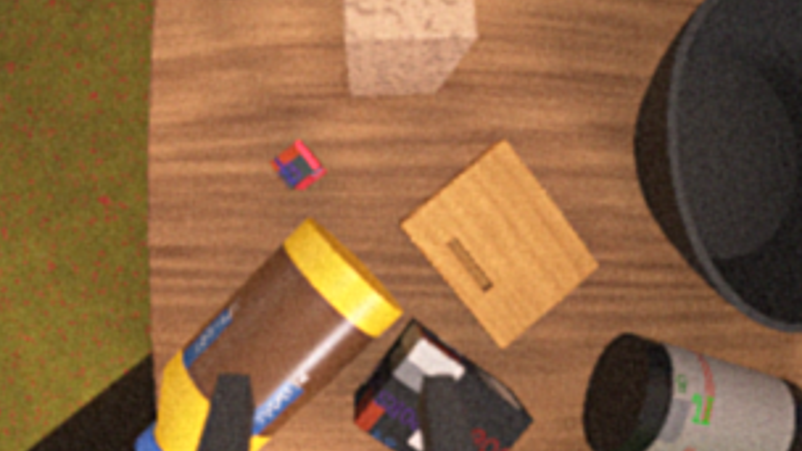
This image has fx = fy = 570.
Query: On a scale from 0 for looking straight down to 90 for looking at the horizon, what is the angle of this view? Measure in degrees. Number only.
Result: 5
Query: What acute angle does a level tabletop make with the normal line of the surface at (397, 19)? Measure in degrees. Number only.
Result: 90
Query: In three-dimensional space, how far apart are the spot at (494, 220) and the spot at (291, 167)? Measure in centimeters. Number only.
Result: 9.7
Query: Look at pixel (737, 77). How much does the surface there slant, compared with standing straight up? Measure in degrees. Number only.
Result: 88
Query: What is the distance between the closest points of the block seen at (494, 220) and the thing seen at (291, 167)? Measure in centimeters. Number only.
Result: 4.2
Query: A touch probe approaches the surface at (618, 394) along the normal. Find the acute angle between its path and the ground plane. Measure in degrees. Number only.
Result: 0
